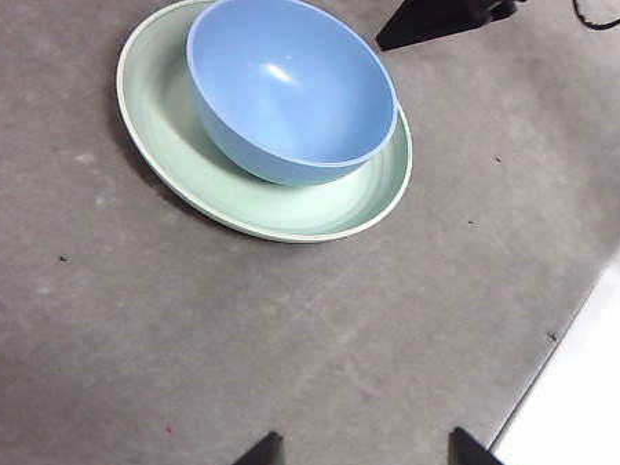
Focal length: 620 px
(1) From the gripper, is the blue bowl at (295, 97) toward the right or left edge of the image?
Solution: left
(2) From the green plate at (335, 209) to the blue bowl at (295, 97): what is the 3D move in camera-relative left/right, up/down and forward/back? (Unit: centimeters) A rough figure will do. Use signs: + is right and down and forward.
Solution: -3, -8, 2
